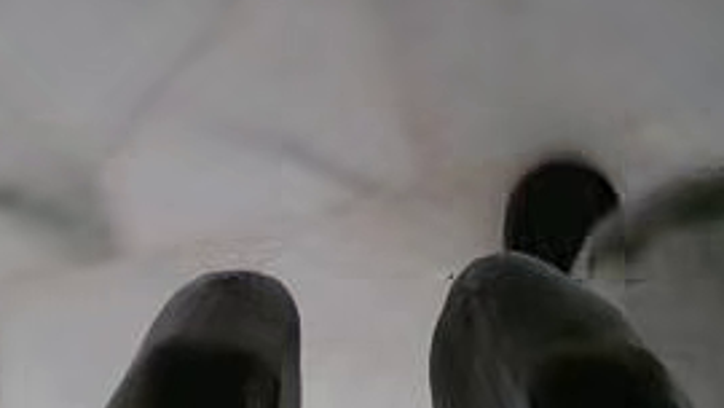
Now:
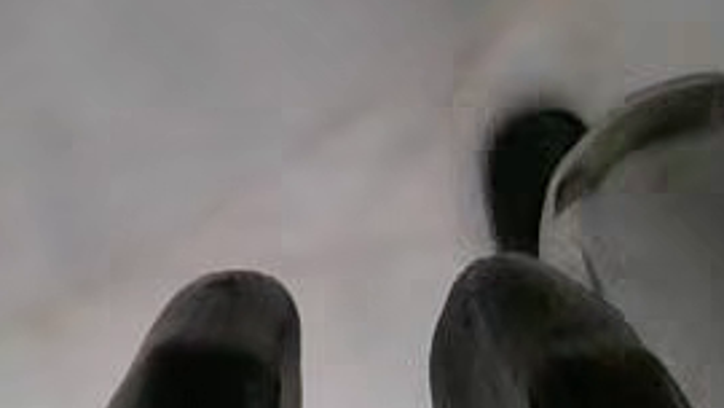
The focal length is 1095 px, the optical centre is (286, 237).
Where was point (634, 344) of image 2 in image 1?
on the gripper
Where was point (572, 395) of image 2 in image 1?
on the gripper
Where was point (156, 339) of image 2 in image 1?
on the gripper
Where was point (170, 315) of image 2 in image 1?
on the gripper
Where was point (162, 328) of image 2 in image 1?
on the gripper
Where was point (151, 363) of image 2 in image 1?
on the gripper
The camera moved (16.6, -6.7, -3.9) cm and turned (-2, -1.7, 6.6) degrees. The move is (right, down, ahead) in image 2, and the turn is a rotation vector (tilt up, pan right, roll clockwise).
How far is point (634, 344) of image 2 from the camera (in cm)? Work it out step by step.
Same point in image 1: it moves with the camera, so can't triangulate
Depth ≈ 7.6 cm
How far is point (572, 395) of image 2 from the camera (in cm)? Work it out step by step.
Same point in image 1: it moves with the camera, so can't triangulate
Depth ≈ 7.0 cm
